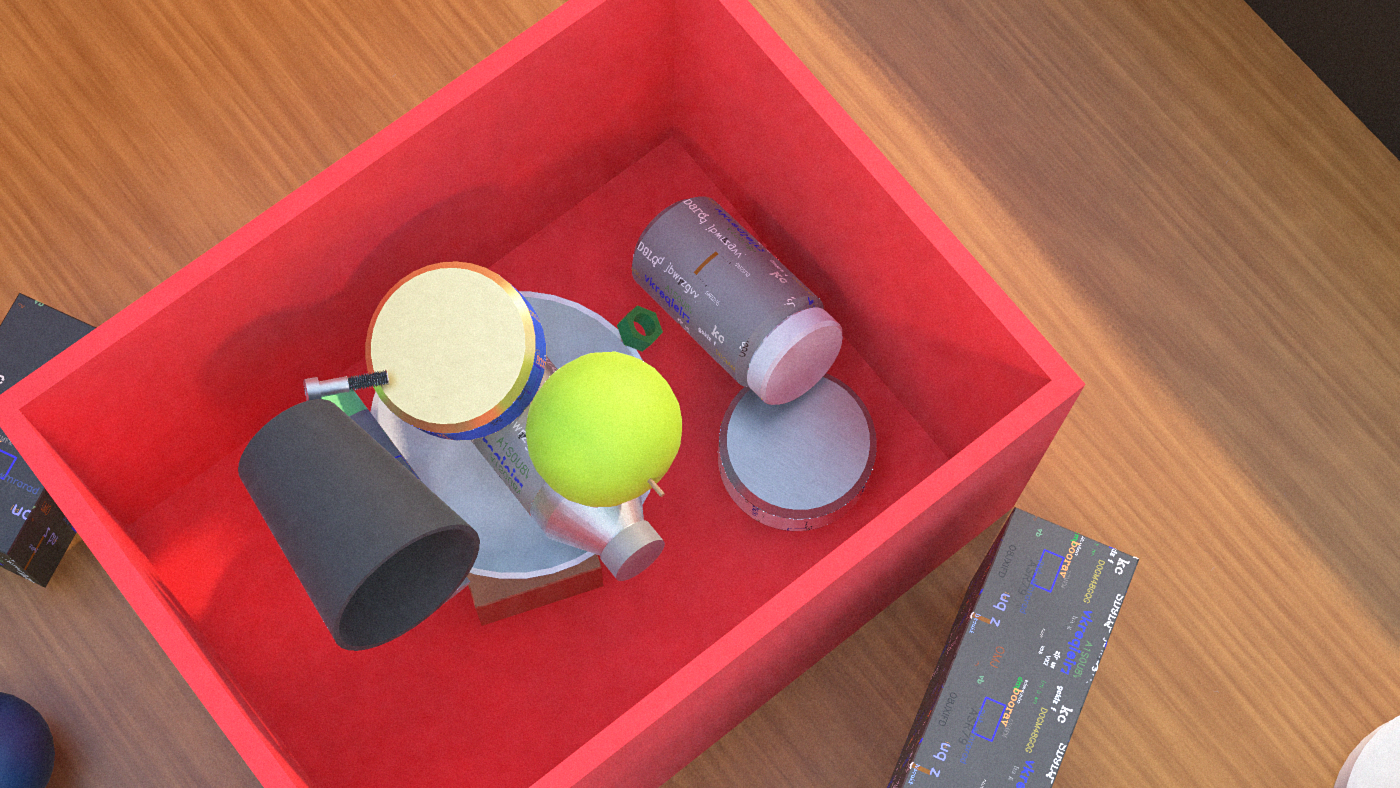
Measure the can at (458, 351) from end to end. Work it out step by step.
Actual size ≈ 8.9 cm
Endpoints: (377, 307), (535, 394)
Size in the image = √((535 - 377)² + (394 - 307)²) = 180 px
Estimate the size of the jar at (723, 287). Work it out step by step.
Actual size ≈ 12.3 cm
Endpoints: (652, 220), (819, 379)
Size in the image = √((819 - 652)² + (379 - 220)²) = 231 px
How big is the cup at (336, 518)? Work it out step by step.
Actual size ≈ 11.9 cm
Endpoints: (254, 436), (432, 613)
Size in the image = √((432 - 254)² + (613 - 436)²) = 251 px
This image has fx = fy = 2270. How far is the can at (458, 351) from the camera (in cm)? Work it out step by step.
Depth = focal length × actual size / size in the image = 2270 × 8.9 / 180 = 112.2 cm
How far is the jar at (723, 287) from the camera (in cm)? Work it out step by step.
Depth = focal length × actual size / size in the image = 2270 × 12.3 / 231 = 120.9 cm
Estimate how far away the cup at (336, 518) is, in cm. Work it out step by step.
Depth = focal length × actual size / size in the image = 2270 × 11.9 / 251 = 107.6 cm
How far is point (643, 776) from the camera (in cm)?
111.7
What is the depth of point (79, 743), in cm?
119.9
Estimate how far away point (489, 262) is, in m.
1.276
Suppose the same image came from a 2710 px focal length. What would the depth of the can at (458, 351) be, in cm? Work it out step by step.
Depth = focal length × actual size / size in the image = 2710 × 8.9 / 180 = 134.0 cm
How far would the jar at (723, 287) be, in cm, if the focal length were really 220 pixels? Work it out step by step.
Depth = focal length × actual size / size in the image = 220 × 12.3 / 231 = 11.7 cm
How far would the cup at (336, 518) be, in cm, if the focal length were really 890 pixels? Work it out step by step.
Depth = focal length × actual size / size in the image = 890 × 11.9 / 251 = 42.2 cm
